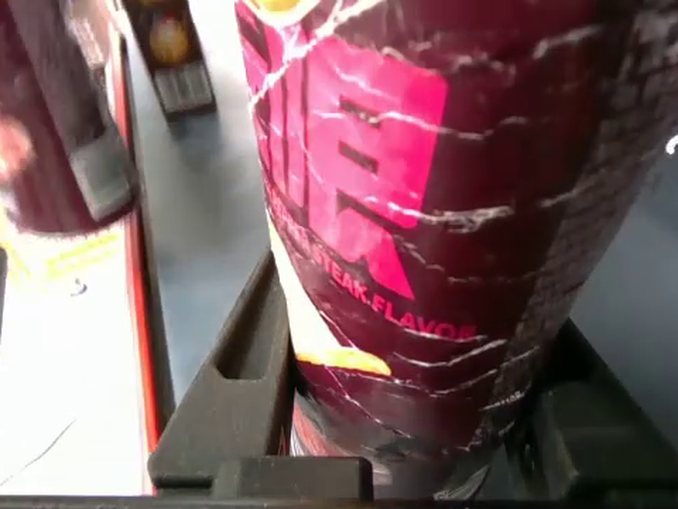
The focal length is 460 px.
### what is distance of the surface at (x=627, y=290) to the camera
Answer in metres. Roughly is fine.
0.26 m

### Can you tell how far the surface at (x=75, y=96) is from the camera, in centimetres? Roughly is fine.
20 cm

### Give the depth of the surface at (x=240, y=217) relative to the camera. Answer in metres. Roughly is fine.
0.32 m

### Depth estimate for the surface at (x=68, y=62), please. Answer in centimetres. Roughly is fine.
19 cm

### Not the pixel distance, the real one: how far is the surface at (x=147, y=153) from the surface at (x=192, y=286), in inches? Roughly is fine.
6 in

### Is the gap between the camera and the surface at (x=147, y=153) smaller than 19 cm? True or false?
false

